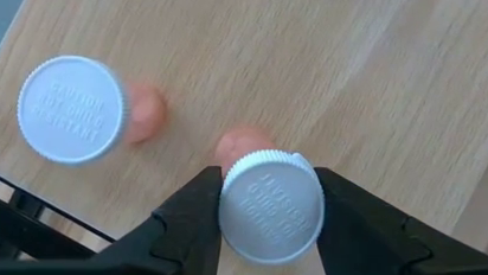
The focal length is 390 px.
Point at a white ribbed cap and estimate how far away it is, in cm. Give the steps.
Pixel: (269, 205)
Edges: (259, 262), (285, 152)
Apparent size = √((285 - 259)² + (262 - 152)²) = 113 px
Actual size ≈ 2.6 cm
Depth = focal length × actual size / apparent size = 390 × 2.6 / 113 = 9.0 cm
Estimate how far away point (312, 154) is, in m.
0.15
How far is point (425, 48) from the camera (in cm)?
14.9
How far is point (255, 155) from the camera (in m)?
0.09
